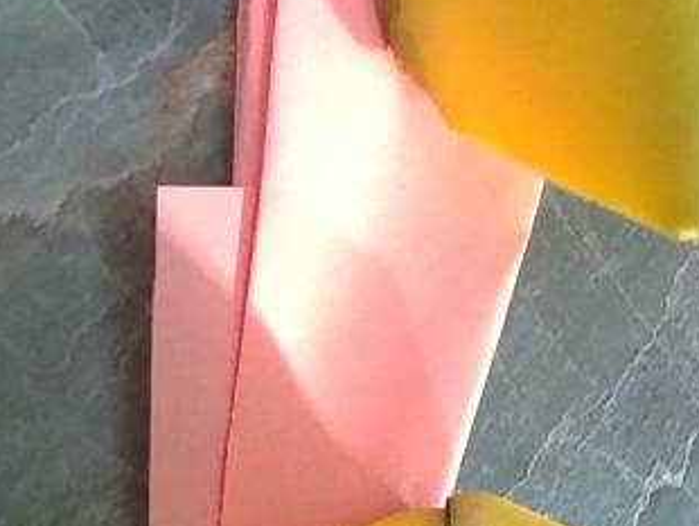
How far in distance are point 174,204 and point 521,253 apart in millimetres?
45

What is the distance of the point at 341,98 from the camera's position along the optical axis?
8.9 centimetres

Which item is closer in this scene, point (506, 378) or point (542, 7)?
point (542, 7)

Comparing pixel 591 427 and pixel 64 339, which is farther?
pixel 591 427

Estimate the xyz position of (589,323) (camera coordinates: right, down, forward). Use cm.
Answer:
(3.2, 0.8, 11.6)

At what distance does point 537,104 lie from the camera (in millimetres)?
81

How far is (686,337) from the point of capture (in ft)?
0.422

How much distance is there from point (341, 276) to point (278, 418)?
0.049 feet

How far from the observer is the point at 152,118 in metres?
0.081

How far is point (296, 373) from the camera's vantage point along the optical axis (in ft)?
0.285

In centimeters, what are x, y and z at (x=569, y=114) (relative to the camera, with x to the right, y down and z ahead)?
(2.0, -1.4, 7.9)

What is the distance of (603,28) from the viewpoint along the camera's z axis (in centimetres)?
7.2

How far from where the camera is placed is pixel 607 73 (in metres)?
0.074

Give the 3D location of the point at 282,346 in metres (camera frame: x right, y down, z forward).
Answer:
(-0.006, 0.008, 0.086)

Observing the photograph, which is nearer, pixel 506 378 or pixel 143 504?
pixel 143 504

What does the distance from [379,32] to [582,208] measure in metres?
0.040

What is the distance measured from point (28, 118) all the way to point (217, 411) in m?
0.030

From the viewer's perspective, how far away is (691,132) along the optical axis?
71 millimetres

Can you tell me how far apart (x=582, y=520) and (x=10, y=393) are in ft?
0.242

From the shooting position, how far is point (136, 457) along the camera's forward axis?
8.1cm
